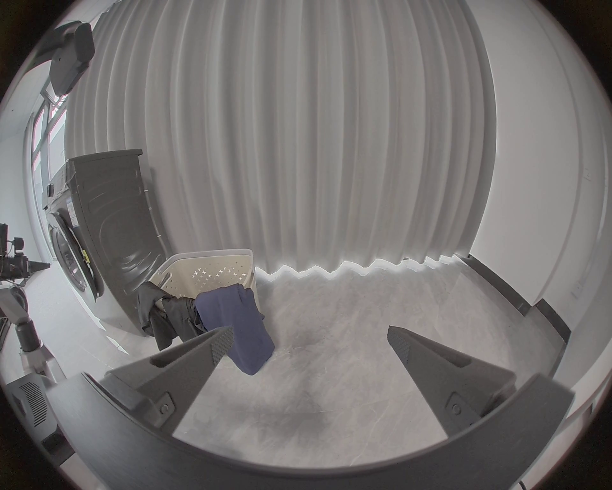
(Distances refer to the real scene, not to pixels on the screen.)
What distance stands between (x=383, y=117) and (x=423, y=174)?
1.298ft

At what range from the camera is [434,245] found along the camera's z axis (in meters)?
1.056

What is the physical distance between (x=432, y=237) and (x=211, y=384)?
143.2 cm

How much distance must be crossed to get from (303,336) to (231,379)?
1.127 feet

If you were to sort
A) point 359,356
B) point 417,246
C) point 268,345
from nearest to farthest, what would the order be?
point 268,345, point 359,356, point 417,246

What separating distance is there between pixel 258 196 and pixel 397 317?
91.5 cm

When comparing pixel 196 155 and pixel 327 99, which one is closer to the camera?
pixel 327 99

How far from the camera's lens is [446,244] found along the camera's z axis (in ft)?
3.474

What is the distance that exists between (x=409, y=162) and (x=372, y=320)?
87.0cm

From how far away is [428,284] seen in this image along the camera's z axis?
919 mm

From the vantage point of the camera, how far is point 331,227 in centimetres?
91.9

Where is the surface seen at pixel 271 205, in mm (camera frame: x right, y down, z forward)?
(-179, -206, 845)

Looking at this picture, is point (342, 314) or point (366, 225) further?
point (366, 225)

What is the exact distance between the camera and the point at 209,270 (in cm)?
65.1

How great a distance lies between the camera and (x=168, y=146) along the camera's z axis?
67.9cm

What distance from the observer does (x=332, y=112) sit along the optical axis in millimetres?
658

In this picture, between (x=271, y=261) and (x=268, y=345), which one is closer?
(x=268, y=345)

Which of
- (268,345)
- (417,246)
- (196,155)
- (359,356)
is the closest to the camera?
(268,345)

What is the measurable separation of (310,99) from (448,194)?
3.275ft

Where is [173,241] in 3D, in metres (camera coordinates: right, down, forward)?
(-0.840, -0.023, 0.886)

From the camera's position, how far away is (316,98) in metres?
0.621

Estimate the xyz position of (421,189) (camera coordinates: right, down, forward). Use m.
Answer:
(0.682, -0.331, 0.840)

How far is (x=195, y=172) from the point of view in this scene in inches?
29.54
